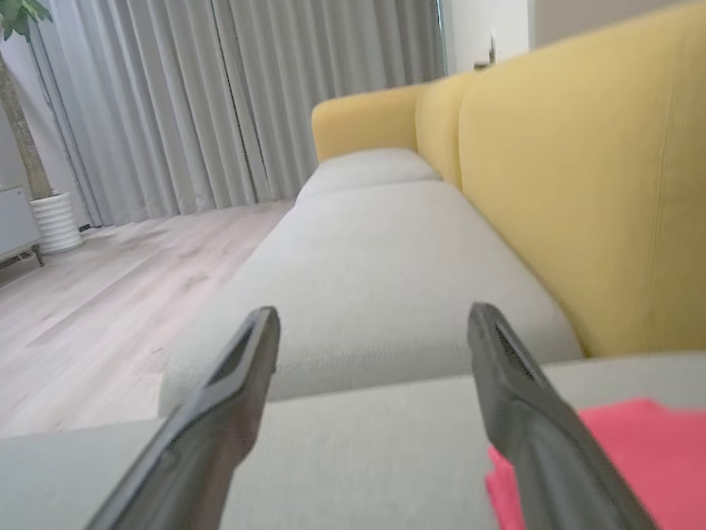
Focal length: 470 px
How far from the camera would you say the surface at (79,134) is (centimetres)? Tell me briefly.
Answer:
Maybe 360cm.
How much further from the camera does the surface at (345,123) appear to be than the surface at (180,459) (centimetres)? Tell me briefly.
Answer:
The surface at (345,123) is 268cm farther back.
Estimate the camera's range to the surface at (205,154). (in centimetres) Tell me briefly.
Answer:
364cm from the camera.
Which one's nearer, the surface at (555,75) or the surface at (29,100)? Tell me briefly.
Answer:
Looks like the surface at (555,75).
